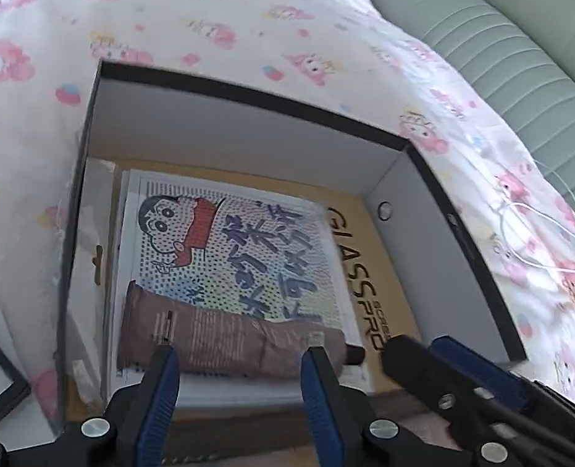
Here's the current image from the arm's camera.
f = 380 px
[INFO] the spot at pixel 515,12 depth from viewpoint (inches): 27.8
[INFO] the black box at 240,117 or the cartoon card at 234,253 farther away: black box
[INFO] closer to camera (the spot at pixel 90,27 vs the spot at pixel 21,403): spot at pixel 21,403
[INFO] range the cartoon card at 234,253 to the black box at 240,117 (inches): 4.5
